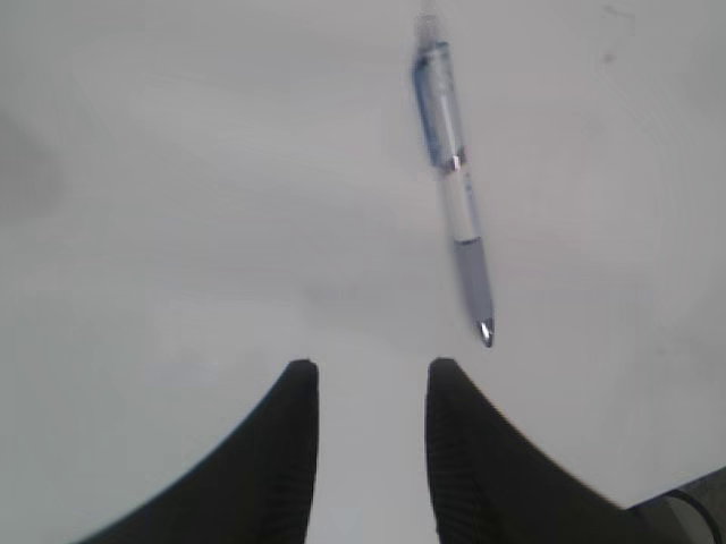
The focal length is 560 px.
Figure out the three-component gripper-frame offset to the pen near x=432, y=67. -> 25 mm to the right, 62 mm up and 138 mm forward
